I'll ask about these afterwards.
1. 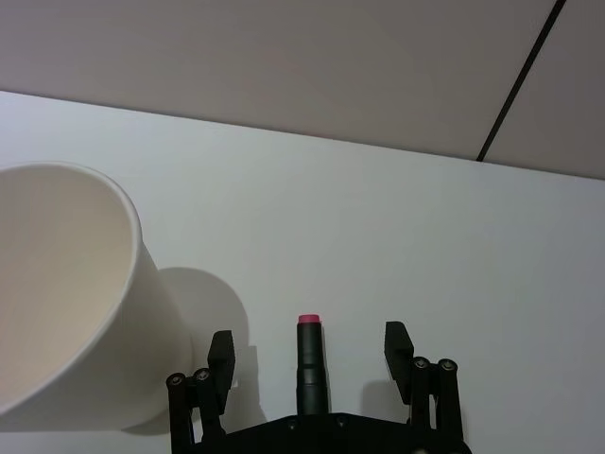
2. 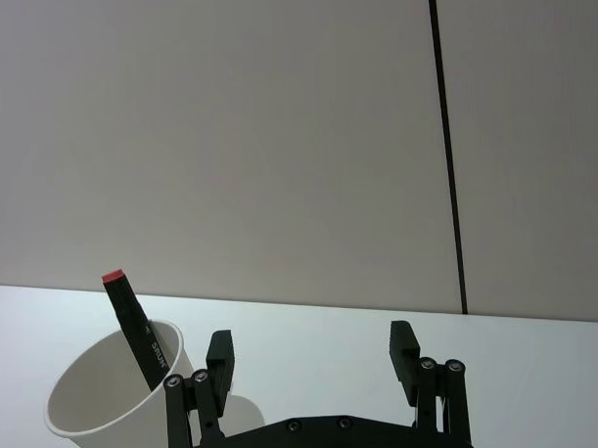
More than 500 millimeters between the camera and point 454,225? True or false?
false
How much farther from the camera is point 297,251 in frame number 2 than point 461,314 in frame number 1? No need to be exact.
159 millimeters
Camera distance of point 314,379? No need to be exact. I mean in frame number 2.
approximately 340 millimeters
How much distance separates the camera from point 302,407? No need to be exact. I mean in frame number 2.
approximately 319 millimeters
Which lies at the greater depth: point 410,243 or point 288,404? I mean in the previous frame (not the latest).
point 410,243
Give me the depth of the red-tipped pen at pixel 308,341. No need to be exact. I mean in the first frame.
approximately 206 millimeters
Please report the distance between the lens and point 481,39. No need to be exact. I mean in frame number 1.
approximately 203 millimeters
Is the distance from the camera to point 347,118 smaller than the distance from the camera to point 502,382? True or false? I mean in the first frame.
false
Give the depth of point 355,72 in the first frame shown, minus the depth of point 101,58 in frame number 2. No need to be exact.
-97 millimeters
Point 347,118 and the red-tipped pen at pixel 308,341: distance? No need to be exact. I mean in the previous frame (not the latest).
approximately 164 millimeters
